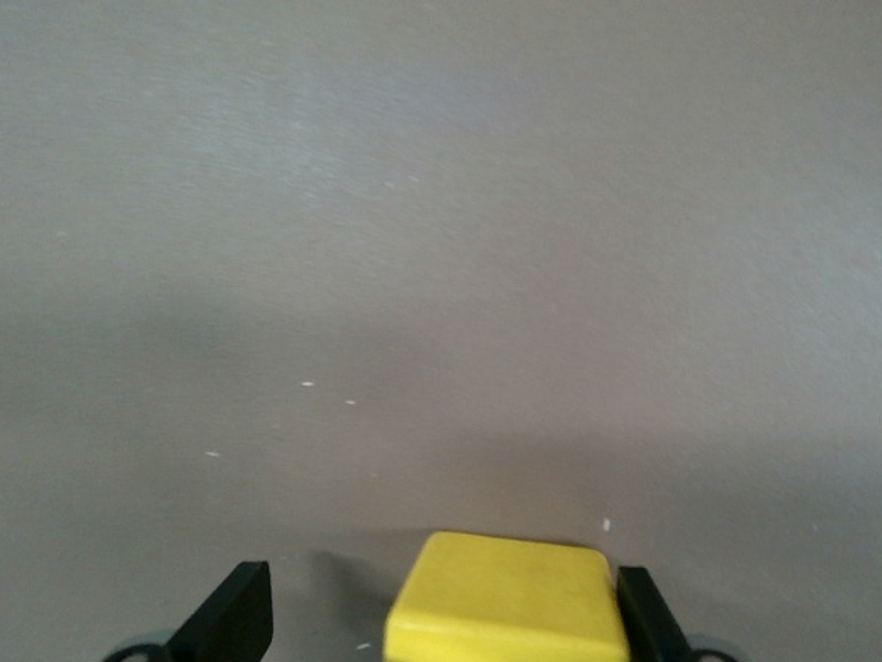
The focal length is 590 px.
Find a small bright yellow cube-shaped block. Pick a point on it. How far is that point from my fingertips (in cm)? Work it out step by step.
Where the fingertips would meet: pixel (449, 580), depth ~ 16.4 cm
Small bright yellow cube-shaped block: pixel (506, 636), depth ~ 11.6 cm
Ahead = object depth - fingertip depth = 11.6 - 16.4 = -4.8 cm
Right of the fingertips ~ 1.4 cm
Down from the fingertips ~ -0.6 cm
Distance = sqrt(ahead**2 + right**2 + down**2) = sqrt((-4.8)**2 + 1.4**2 + (-0.6)**2) = 5.0 cm
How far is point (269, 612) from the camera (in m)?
0.150
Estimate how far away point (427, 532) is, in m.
0.164
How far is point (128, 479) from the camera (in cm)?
17.0
